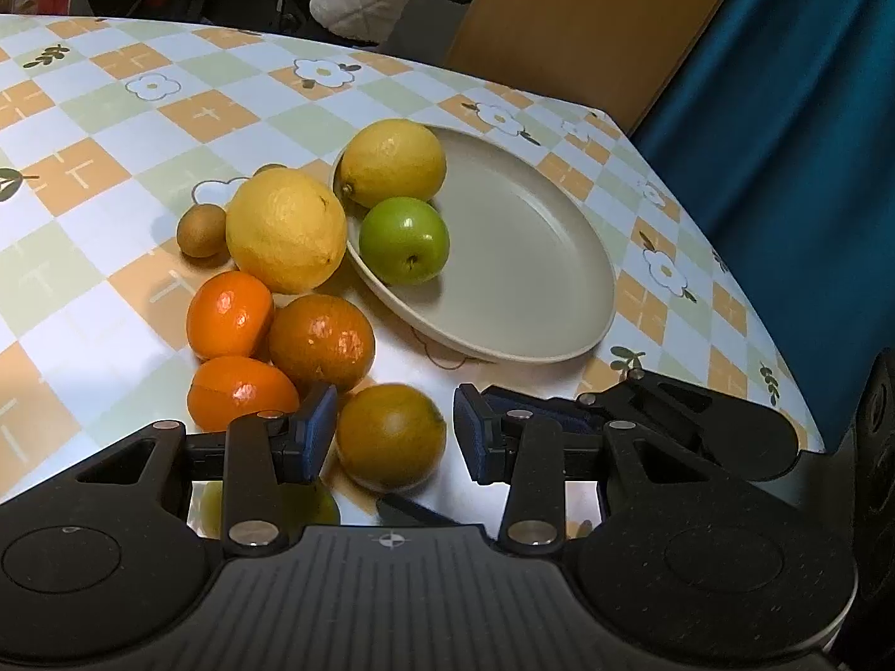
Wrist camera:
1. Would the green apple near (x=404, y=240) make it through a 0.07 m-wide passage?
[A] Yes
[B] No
A
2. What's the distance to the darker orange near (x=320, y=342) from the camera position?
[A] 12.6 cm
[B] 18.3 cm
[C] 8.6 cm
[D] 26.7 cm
B
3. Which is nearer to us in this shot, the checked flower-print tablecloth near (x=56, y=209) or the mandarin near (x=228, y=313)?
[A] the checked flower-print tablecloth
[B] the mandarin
B
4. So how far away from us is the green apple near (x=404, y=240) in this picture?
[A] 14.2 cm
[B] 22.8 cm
B
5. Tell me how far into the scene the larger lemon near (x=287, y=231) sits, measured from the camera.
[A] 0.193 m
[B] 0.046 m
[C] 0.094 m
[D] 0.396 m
A
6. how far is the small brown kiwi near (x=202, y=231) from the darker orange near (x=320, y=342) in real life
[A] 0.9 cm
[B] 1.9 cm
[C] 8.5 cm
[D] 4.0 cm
C
